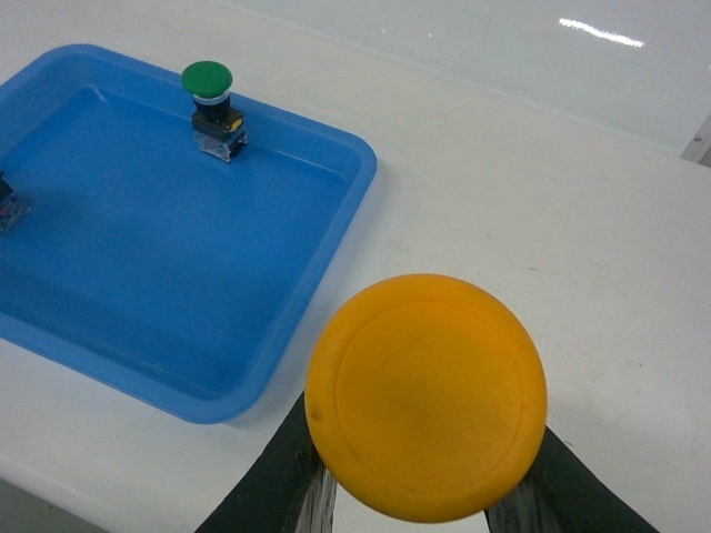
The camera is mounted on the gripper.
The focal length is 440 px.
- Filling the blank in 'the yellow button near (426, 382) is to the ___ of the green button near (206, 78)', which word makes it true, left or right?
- right
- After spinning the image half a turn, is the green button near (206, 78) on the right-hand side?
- yes
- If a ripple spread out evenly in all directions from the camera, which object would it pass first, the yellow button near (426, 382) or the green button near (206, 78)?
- the yellow button
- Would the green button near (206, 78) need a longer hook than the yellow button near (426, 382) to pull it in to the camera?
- yes
